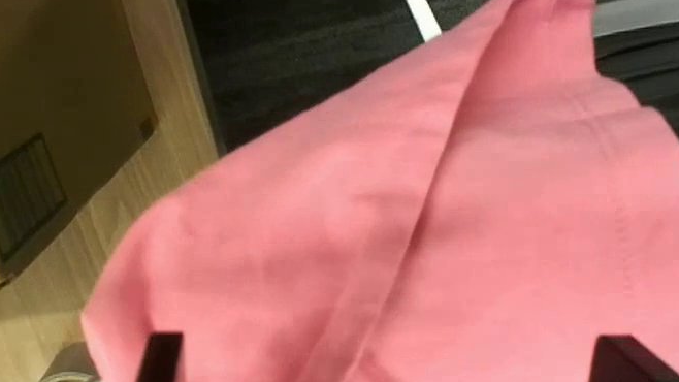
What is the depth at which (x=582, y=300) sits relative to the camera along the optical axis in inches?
7.80

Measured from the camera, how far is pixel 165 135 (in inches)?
21.81

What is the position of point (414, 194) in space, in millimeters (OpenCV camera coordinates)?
(19, 1, 203)

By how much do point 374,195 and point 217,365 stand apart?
63 millimetres

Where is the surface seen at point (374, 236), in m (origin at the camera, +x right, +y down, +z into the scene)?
(0.009, 0.012, 0.203)

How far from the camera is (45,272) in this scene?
597mm

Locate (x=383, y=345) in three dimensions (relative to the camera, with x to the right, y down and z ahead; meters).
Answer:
(0.012, 0.042, 0.205)

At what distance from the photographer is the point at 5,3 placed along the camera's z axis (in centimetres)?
35.2

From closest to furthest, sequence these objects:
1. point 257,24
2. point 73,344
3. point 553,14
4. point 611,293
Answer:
point 611,293, point 553,14, point 73,344, point 257,24

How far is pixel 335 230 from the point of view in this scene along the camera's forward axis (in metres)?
0.206

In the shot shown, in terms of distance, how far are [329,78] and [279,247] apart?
109.4 centimetres

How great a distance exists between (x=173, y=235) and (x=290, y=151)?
0.041m

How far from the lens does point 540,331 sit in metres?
0.202

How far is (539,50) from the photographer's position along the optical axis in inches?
9.23

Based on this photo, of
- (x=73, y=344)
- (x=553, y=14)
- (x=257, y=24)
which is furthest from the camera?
(x=257, y=24)

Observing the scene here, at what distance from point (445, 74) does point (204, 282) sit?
0.292ft

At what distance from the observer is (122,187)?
22.38 inches

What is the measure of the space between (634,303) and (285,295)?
0.088 meters

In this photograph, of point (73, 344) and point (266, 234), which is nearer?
point (266, 234)

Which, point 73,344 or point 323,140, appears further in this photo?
point 73,344

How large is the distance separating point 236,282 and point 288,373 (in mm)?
29

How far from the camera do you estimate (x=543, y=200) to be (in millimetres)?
198

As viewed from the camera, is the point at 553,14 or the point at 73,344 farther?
the point at 73,344
